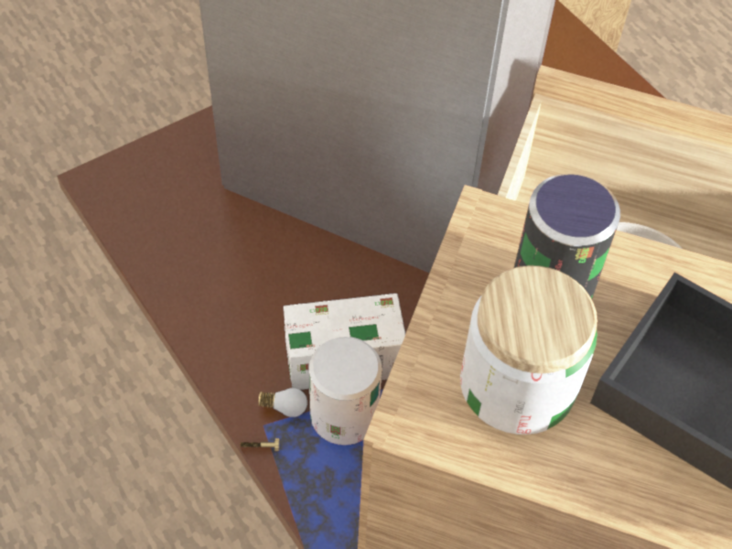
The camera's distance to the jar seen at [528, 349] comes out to 76.0cm.
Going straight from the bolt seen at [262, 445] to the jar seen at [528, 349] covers 50.4cm.
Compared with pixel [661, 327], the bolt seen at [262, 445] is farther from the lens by 30.1cm.
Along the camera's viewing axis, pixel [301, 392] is 121.3cm out.
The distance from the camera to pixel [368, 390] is 112.4cm.
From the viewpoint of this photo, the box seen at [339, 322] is 120.9cm away.
